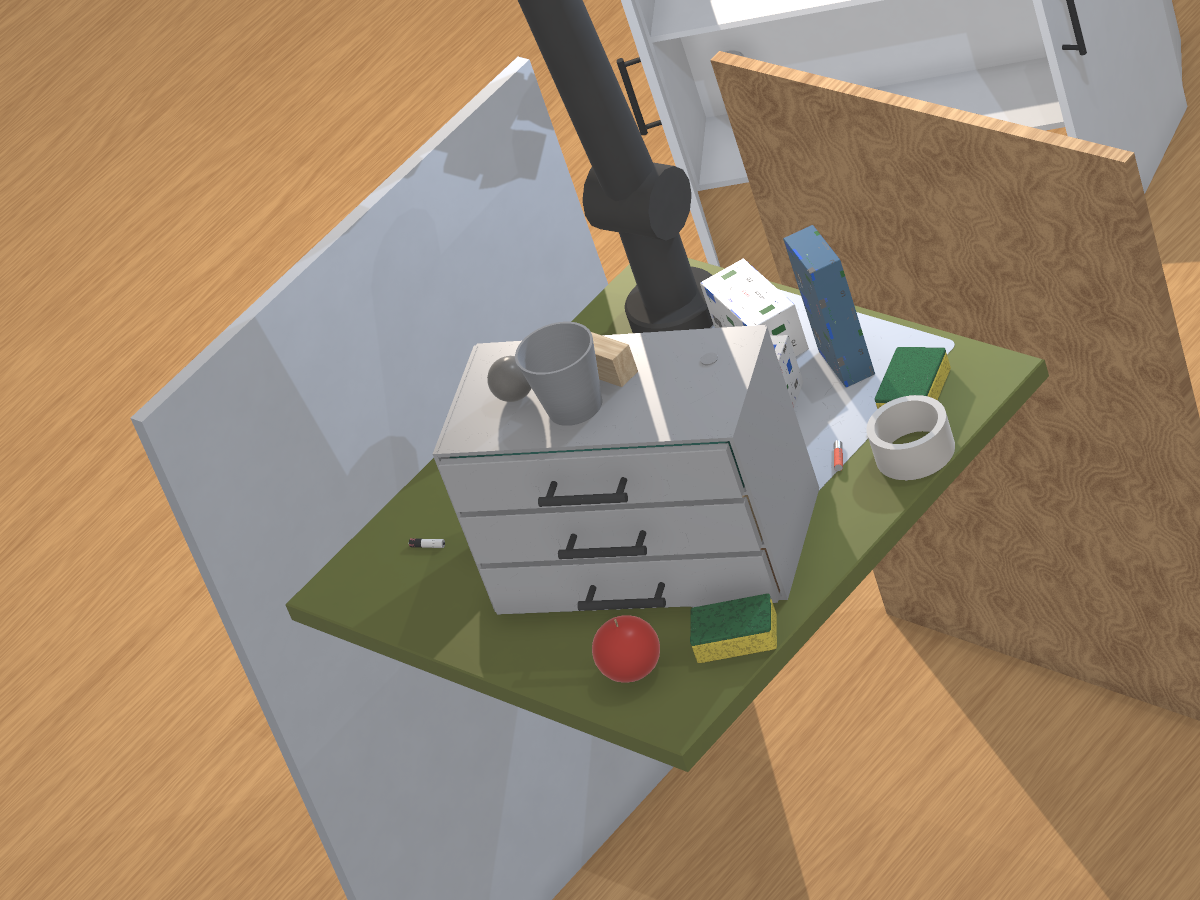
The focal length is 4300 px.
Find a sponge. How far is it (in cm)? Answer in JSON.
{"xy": [733, 628], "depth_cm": 482.9}
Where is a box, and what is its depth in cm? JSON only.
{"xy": [829, 306], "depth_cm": 507.8}
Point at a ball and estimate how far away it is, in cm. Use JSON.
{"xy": [507, 380], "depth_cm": 486.2}
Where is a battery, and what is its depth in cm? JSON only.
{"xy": [838, 455], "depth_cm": 504.5}
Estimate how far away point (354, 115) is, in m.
7.457
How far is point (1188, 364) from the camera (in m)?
6.339
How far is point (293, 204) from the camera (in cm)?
730.1
